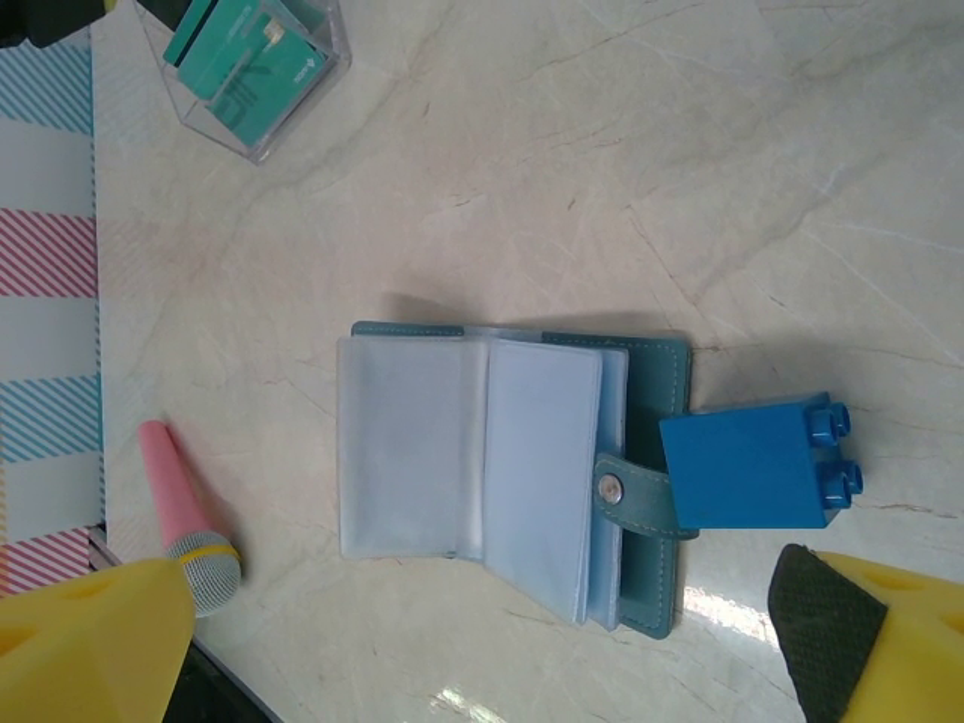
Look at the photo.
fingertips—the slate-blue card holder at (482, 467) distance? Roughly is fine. 15 centimetres
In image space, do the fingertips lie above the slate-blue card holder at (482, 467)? no
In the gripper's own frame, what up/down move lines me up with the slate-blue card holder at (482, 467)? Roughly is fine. down: 7 centimetres
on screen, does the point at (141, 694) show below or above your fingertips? below
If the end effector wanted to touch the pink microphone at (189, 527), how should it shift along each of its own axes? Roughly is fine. left: 21 centimetres, down: 22 centimetres and forward: 25 centimetres
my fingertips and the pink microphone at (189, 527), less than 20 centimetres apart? no
